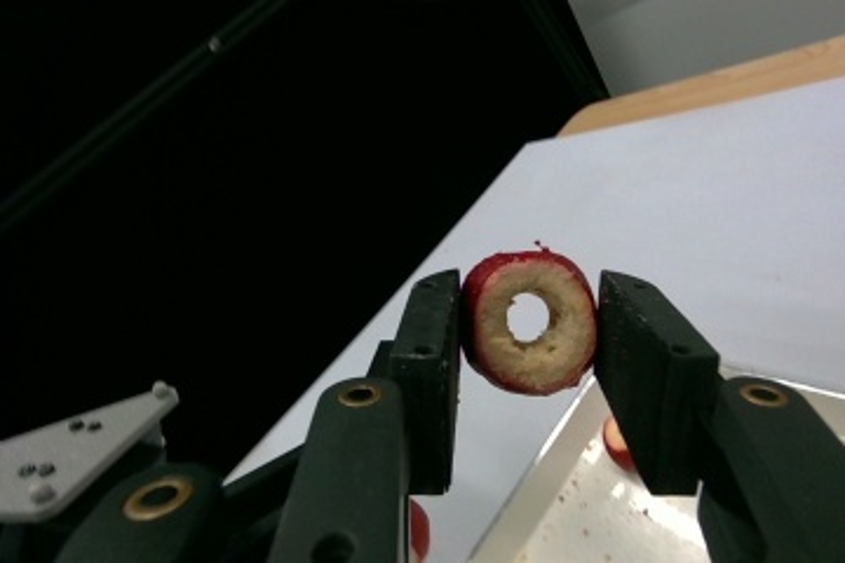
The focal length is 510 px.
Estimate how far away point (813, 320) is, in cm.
22.5
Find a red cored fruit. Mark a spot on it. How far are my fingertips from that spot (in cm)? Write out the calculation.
Where the fingertips would meet: at (525, 310), depth ≈ 11.2 cm
Red cored fruit: at (538, 367), depth ≈ 8.2 cm
Forward = object depth − fingertip depth = 8.2 − 11.2 = -3.0 cm
Right of the fingertips ≈ 0.0 cm
Down from the fingertips ≈ 0.7 cm
Straight-line distance = √(forward² + right² + down²) = √((-3.0)² + 0.0² + 0.7²) = 3.1 cm
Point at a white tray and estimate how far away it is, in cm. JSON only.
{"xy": [580, 512], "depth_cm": 22.8}
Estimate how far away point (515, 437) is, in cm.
29.2
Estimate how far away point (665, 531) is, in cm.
19.8
